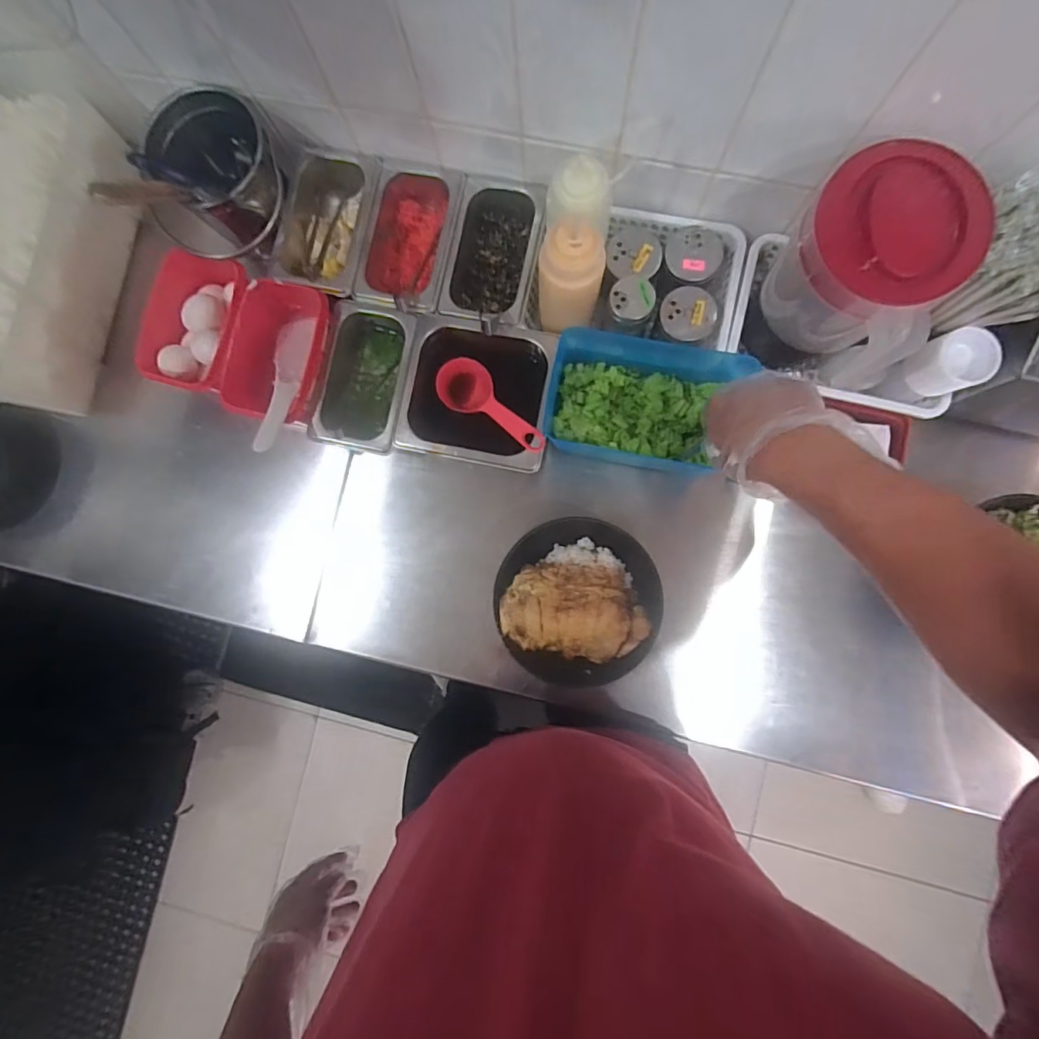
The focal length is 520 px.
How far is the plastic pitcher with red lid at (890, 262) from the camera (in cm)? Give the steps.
Endpoints: (957, 152), (804, 352)
Real size ~ 24.0 cm
Size in the image = sqrt((957 - 804)**2 + (352 - 152)**2) = 252 px
Depth = focal length * real size / size in the image = 520 * 24.0 / 252 = 49.5 cm
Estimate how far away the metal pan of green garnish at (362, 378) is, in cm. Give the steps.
Endpoints: (383, 306), (349, 448)
Real size ~ 17.8 cm
Size in the image = sqrt((383 - 349)**2 + (448 - 306)**2) = 146 px
Depth = focal length * real size / size in the image = 520 * 17.8 / 146 = 63.4 cm
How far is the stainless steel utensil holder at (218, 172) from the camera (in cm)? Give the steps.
Endpoints: (210, 86), (211, 258)
Real size ~ 19.8 cm
Size in the image = sqrt((211 - 210)**2 + (258 - 86)**2) = 172 px
Depth = focal length * real size / size in the image = 520 * 19.8 / 172 = 59.9 cm
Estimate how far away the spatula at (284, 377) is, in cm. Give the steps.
Endpoints: (301, 318), (269, 449)
Real size ~ 15.9 cm
Size in the image = sqrt((301 - 269)**2 + (449 - 318)**2) = 135 px
Depth = focal length * real size / size in the image = 520 * 15.9 / 135 = 61.2 cm
